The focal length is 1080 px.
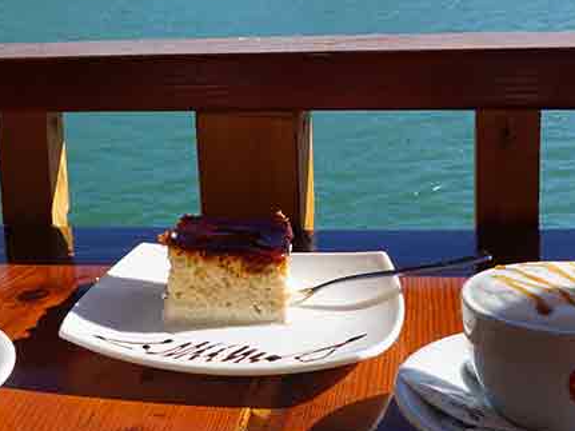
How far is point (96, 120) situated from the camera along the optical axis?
1395 centimetres

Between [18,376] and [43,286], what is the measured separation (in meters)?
0.25

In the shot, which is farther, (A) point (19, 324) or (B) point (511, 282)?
(A) point (19, 324)

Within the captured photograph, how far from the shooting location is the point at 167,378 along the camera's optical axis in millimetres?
898

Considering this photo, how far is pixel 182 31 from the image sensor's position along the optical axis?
22.3m

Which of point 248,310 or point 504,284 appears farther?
point 248,310

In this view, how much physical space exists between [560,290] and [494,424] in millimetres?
98

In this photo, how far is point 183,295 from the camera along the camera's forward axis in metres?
0.99

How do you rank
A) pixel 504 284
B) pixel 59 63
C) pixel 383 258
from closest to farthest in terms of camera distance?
pixel 504 284
pixel 383 258
pixel 59 63

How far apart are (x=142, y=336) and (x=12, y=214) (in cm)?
56

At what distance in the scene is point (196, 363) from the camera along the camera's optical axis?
2.92 feet

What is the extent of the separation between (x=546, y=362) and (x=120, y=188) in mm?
10667

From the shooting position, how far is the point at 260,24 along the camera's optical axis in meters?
23.2

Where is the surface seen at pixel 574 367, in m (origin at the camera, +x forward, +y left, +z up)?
(0.68, -0.17, -0.09)

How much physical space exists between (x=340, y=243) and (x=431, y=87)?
215 millimetres

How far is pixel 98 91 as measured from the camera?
1321 millimetres

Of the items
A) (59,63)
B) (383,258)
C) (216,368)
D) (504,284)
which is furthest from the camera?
(59,63)

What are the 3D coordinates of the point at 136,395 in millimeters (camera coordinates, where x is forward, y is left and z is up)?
(865, 121, -144)

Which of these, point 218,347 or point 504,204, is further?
point 504,204

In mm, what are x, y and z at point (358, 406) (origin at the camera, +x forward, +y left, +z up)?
(839, -53, -144)

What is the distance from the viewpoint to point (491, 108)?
1.28 meters

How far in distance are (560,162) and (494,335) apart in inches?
452

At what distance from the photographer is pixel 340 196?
35.6 ft
